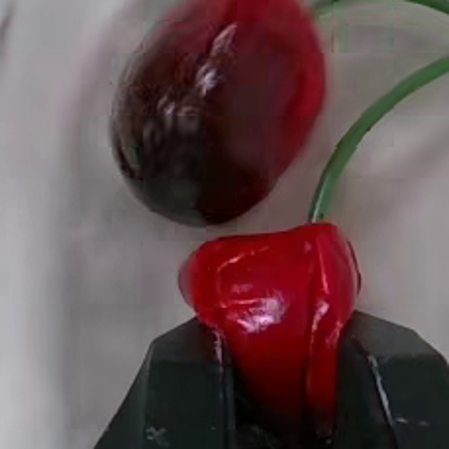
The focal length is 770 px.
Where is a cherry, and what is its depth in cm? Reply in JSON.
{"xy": [220, 95], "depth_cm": 10.3}
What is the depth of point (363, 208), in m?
0.114
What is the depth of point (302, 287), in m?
0.088
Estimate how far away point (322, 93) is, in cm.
11.1
